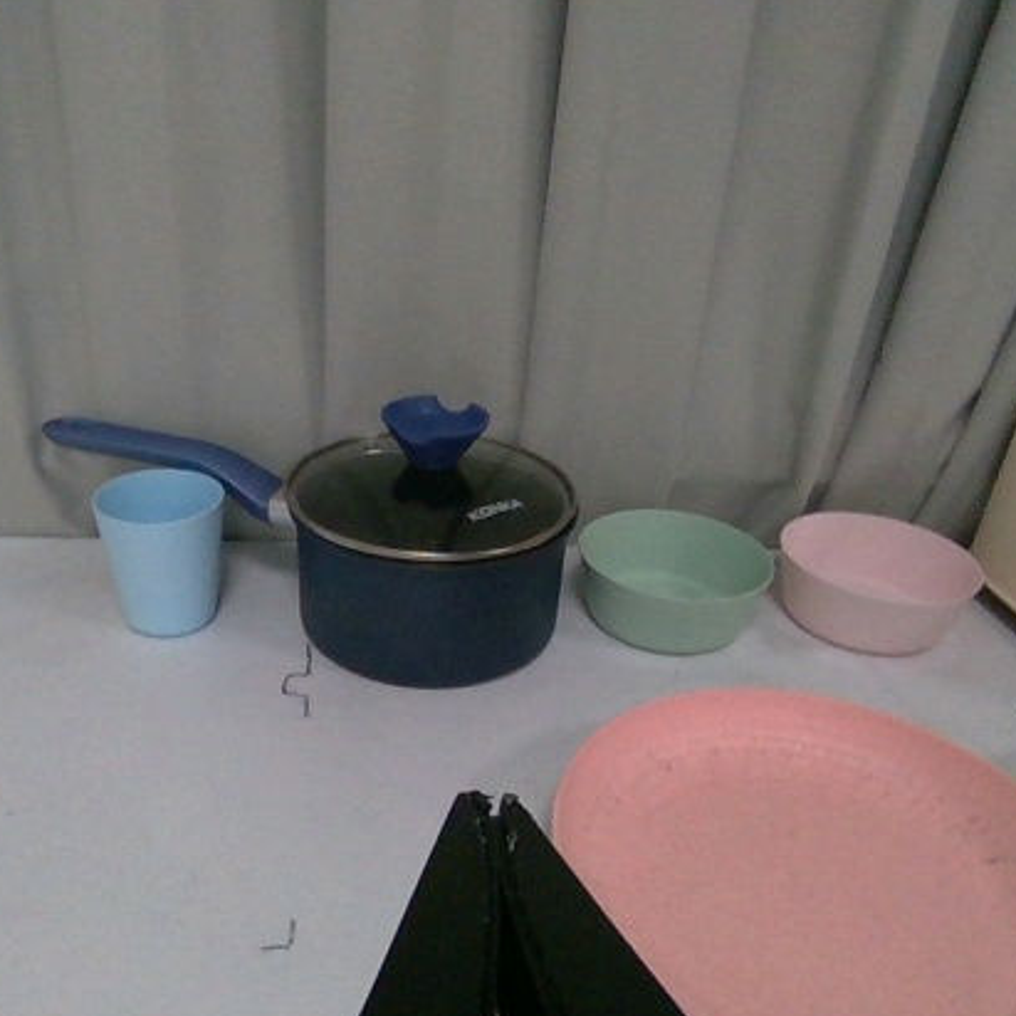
[request] To centre the pink plate near (891,935) in the next shot, should the wrist yaw right or left?
[reply] right
[request] Does hugging the right side of the frame give less or more clearance from the pink plate near (891,935) than hugging the left side?
[reply] less
